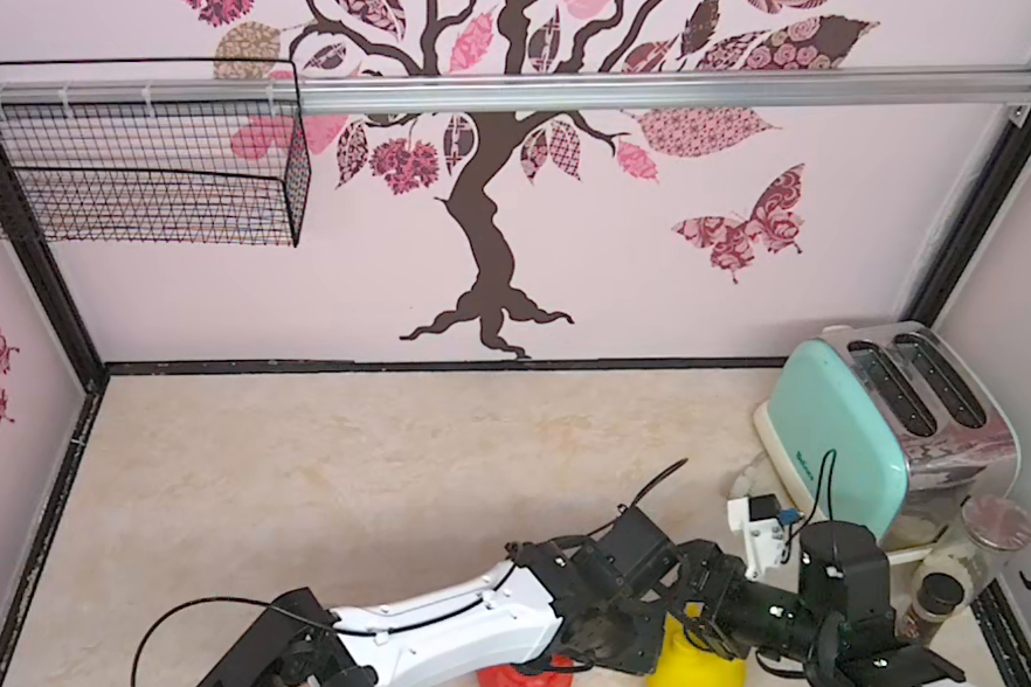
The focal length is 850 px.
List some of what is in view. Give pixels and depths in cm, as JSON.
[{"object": "black wire basket", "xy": [101, 154], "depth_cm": 96.8}, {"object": "glass spice jar", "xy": [990, 527], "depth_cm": 87.8}]
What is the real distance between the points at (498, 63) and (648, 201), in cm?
27.0
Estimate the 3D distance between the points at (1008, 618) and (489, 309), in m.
0.771
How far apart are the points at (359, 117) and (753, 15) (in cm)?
44.6
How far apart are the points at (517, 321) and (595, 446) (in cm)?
22.5
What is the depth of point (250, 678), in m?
0.514
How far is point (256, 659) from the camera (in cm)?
51.6
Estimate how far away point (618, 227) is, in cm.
112.6
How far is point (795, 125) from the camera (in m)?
1.017
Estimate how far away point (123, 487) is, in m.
1.102
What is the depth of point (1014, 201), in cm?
103.7
